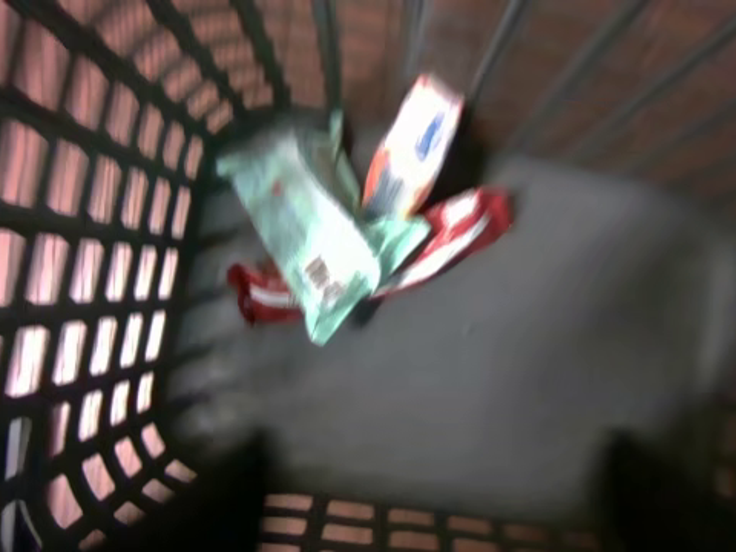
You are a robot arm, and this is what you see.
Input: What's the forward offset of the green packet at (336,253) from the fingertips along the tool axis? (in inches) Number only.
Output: 6.6
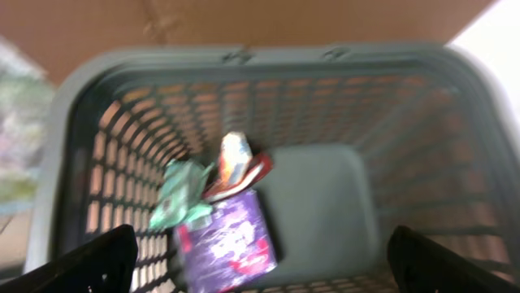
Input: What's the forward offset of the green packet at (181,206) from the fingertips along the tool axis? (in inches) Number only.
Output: 8.7
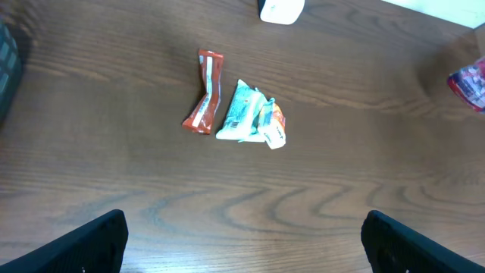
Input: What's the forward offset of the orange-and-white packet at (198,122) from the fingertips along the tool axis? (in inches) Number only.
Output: 12.6
